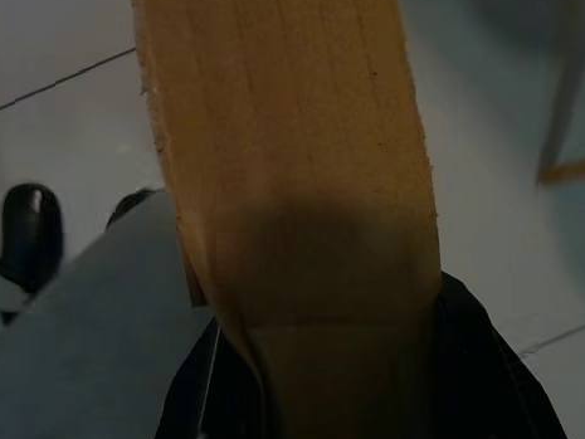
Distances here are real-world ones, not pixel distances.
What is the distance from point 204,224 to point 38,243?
595 mm

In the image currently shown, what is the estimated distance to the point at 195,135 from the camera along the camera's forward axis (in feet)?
0.248

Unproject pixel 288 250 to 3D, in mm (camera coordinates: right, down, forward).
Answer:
(-1, 5, 76)

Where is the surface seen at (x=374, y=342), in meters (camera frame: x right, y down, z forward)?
(0.013, 0.019, 0.079)

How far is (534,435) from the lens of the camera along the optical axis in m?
0.067

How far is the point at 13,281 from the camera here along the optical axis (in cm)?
57.4

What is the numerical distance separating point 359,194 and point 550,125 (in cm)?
72.3

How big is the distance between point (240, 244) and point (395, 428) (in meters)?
0.038

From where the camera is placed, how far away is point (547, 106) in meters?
0.696

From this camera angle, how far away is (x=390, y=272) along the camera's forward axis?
0.260ft

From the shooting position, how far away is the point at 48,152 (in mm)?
619

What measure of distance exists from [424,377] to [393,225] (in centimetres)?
2.5

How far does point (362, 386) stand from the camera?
3.12 inches

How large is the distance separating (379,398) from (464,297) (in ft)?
0.071

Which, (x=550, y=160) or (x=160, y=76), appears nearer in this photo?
(x=160, y=76)

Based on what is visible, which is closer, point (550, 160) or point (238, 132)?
point (238, 132)

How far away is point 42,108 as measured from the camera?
2.009 feet

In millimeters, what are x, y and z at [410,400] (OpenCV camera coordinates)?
(19, 28, 81)

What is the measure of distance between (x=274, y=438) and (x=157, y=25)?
2.53 inches

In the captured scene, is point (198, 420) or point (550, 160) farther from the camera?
point (550, 160)

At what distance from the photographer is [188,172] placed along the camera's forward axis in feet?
0.249
